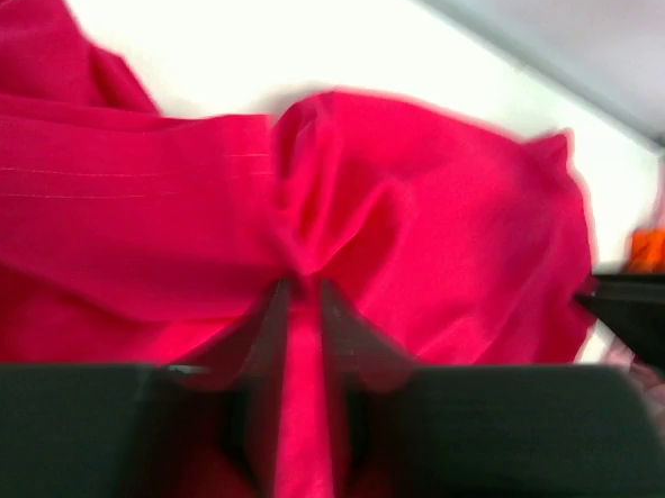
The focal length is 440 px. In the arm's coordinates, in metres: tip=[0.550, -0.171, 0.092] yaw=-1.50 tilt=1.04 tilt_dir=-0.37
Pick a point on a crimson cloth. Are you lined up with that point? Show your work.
Crimson cloth: pixel (116, 231)
Going straight down, the gripper lands at: (211, 273)
Offset right in the picture ≈ -0.052 m
Offset up in the picture ≈ 0.019 m
Picture right, in the arm's axes = (cos(yaw), sin(yaw)) = (cos(-1.50), sin(-1.50)) = (0.071, -0.997)
Picture up, in the arm's axes = (-sin(yaw), cos(yaw)) = (0.997, 0.071)
Move = offset right * picture right + offset up * picture up = -0.052 * (0.071, -0.997) + 0.019 * (0.997, 0.071) = (0.015, 0.053) m
Goal = tip + move = (0.550, -0.171) + (0.015, 0.053) = (0.565, -0.118) m
Distance to move = sqrt(0.015^2 + 0.053^2) = 0.055 m
Lined up (within 0.02 m)? 0.055 >= 0.02, so no
